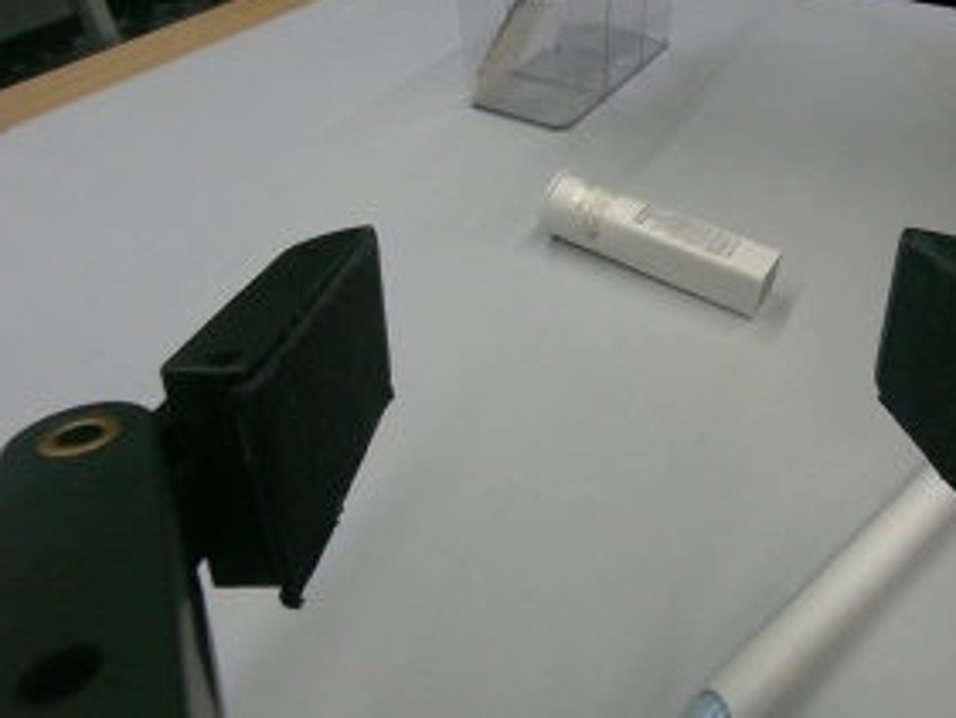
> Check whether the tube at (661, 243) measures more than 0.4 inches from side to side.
yep
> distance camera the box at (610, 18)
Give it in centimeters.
36.2 centimeters
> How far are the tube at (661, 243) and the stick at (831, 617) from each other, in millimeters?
136 millimeters
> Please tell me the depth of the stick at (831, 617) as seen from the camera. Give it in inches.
6.9 inches
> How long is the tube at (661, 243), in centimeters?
9.1 centimeters
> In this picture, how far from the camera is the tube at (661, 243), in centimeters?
26.5 centimeters
